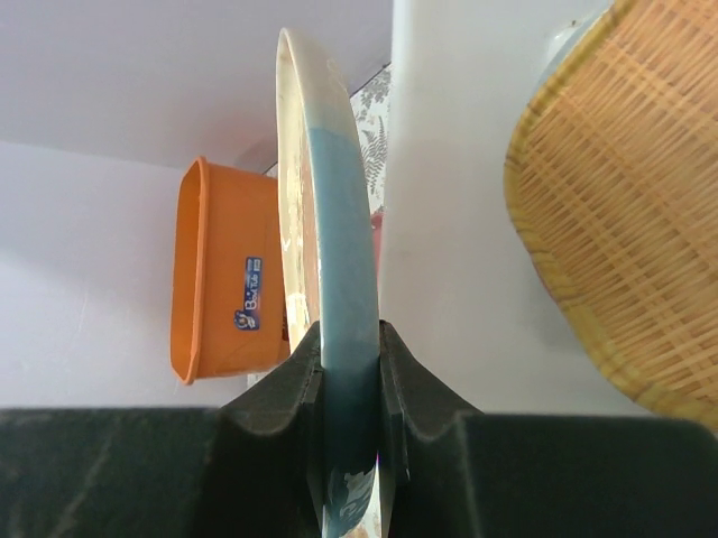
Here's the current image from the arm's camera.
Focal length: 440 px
Given 0.048 m, is the spot at (429, 393) nearer the camera than that? Answer yes or no.
Answer:
No.
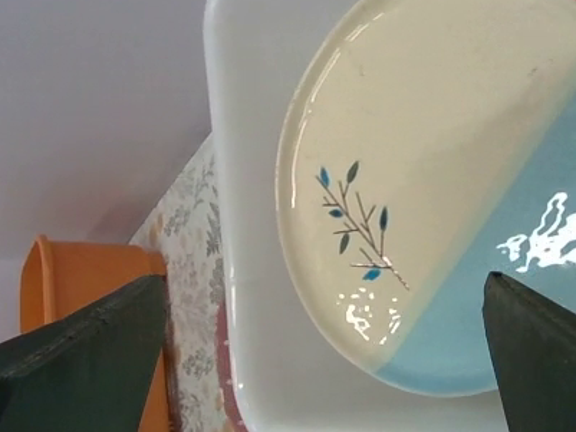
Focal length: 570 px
Given 1.3 m, is the spot at (168, 353) nearer the camera than that? Answer yes or no.
Answer:
Yes.
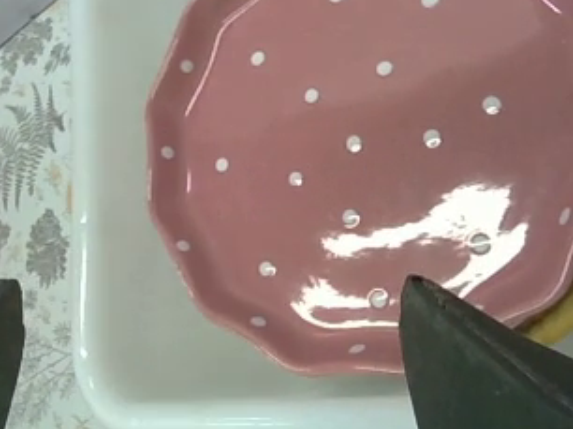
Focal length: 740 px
Given 0.48 m, is the spot at (558, 109) nearer the camera than that? Answer yes or no.
Answer:
Yes.
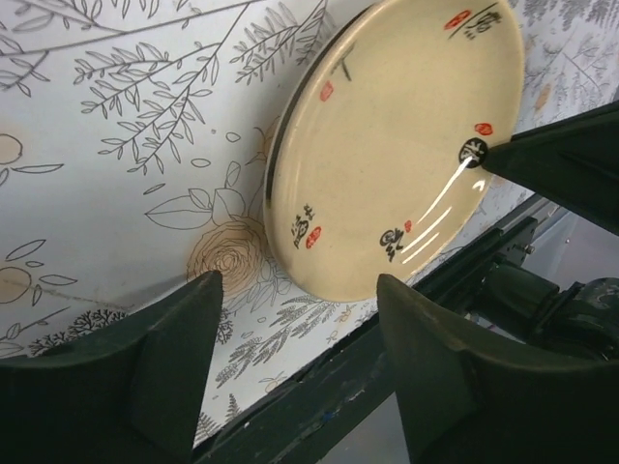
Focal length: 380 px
Given 0.05 m, is the spot at (413, 417) nearer the camera than that? Answer yes or no.
Answer:
No.
